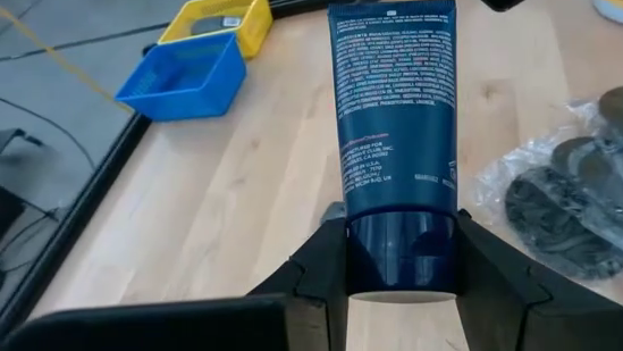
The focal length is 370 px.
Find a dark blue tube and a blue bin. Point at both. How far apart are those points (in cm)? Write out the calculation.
Dark blue tube: pixel (392, 36), depth ≈ 9.2 cm
Blue bin: pixel (185, 81), depth ≈ 55.9 cm
Gap in the image plane ≈ 29.8 cm
Depth gap = 55.9 − 9.2 = 46.7 cm
Total distance = √(gap in the image plane² + depth gap²) = √(29.8² + 46.7²) = 55.4 cm
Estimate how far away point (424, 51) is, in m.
0.092
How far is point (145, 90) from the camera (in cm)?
51.5
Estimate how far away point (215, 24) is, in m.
0.563
